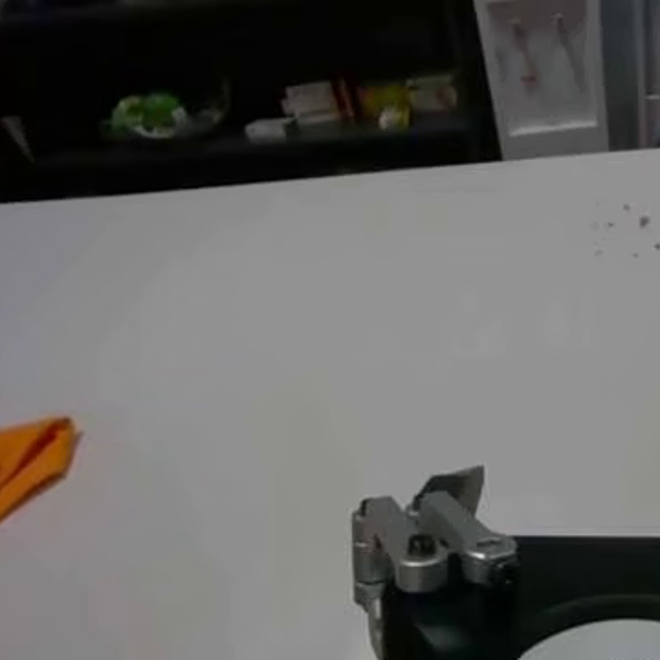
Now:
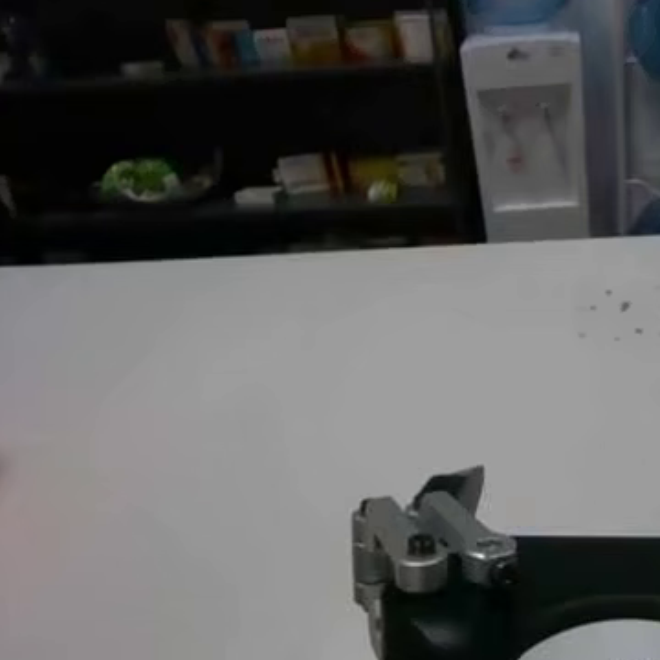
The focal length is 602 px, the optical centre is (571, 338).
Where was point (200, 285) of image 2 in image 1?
[206, 215]
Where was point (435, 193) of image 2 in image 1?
[448, 118]
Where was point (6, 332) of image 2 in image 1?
[18, 269]
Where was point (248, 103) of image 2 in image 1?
[250, 29]
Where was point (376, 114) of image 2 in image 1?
[383, 35]
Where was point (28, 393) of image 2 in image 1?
[42, 328]
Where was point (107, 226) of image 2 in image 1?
[121, 165]
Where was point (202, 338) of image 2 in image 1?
[210, 268]
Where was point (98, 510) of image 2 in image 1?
[114, 441]
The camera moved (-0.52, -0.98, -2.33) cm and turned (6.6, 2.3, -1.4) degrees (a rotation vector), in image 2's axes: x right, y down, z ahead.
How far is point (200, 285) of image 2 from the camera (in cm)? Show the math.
In image 1: (206, 215)
Lens distortion: small
With the camera's turn undone = (206, 215) rotated by (-6.6, -2.3, 1.4) degrees = (181, 275)
Shift in x = 181 - 200 = -19 px
Pixels from centre = 181 - 571 = -390 px
Depth = (focal length · move right - pixels from centre · move ahead) / shift = (602 · (-0.52) - (-390) · (-2.33)) / (-19) = (-313.04 - 908.7) / (-19) = -1221.74 / (-19) = 64.3 cm
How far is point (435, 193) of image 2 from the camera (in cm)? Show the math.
In image 1: (448, 118)
Lens distortion: small
With the camera's turn undone = (448, 118) rotated by (-6.6, -2.3, 1.4) degrees = (432, 189)
Shift in y = 189 - 193 = -4 px, too small to triangulate
Depth by eye ≈ 184.1 cm
